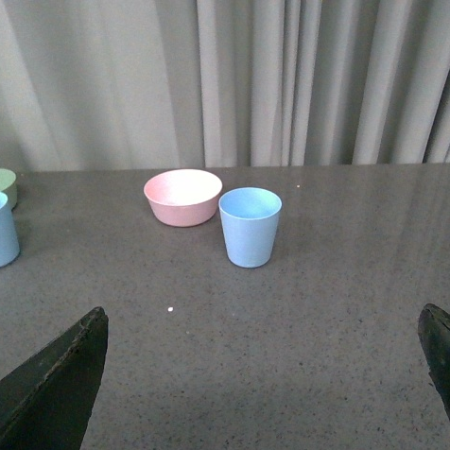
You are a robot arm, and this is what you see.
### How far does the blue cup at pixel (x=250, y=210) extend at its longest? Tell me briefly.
10.3 centimetres or so.

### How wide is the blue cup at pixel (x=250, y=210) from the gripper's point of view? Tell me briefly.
6.5 centimetres wide.

